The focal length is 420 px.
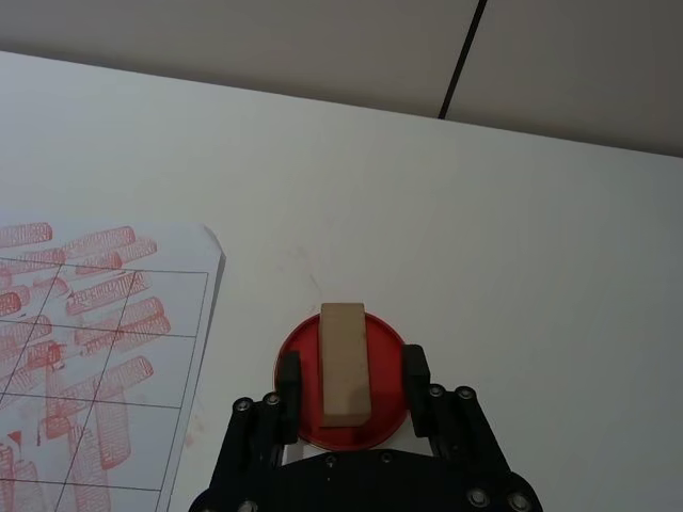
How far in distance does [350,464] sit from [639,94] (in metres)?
0.321

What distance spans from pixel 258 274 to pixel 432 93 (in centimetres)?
18.2

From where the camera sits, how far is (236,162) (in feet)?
0.906

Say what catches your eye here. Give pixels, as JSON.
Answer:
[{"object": "stamp", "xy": [344, 362]}]

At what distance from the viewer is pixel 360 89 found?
1.009 ft

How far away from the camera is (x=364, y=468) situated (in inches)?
4.21

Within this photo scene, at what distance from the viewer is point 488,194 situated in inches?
11.28

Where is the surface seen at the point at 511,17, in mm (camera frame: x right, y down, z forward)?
(105, -149, 258)

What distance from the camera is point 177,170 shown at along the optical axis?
26.8 cm

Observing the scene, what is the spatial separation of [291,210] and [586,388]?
20.0cm

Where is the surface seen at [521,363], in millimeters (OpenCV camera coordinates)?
(100, 60, 235)

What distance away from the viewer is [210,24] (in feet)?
0.918

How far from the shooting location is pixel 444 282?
0.841 feet

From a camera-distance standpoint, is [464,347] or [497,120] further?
[497,120]

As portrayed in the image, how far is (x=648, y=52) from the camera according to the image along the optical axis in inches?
10.52

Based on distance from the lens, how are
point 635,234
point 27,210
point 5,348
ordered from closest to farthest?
point 5,348
point 27,210
point 635,234

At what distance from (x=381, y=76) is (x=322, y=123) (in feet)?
0.176

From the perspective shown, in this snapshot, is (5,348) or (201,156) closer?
(5,348)
